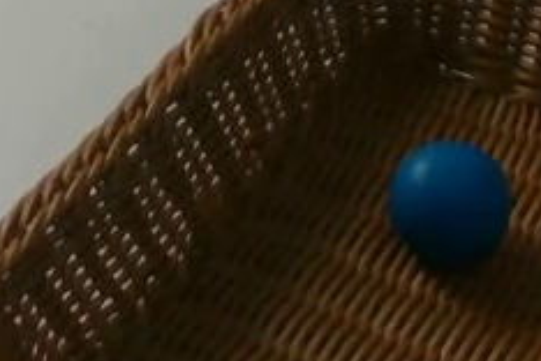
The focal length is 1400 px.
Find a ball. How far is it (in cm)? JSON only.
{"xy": [451, 200], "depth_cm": 50.6}
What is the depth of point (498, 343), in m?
0.510
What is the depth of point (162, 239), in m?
0.523
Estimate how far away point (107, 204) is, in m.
0.495
